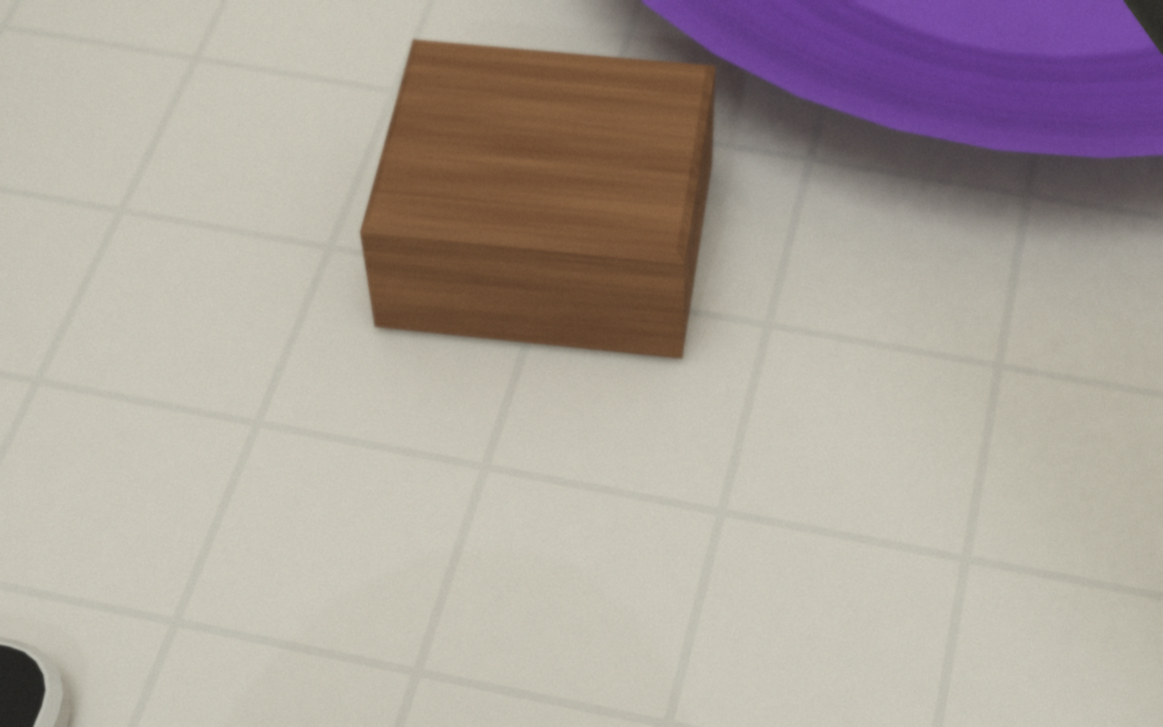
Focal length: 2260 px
Estimate, in the real 3D scene, the distance from the spot at pixel (419, 134) to the block near (541, 198).
[A] 2.3 cm
[B] 1.1 cm
Answer:
[A] 2.3 cm
I want to know how far the block near (541, 198) is from the camera.
[A] 53.8 cm
[B] 33.7 cm
Answer:
[B] 33.7 cm
Based on this photo, what's the distance between the spot at pixel (382, 286) and the spot at pixel (557, 219)?
[A] 0.9 cm
[B] 3.0 cm
[C] 1.6 cm
Answer:
[B] 3.0 cm
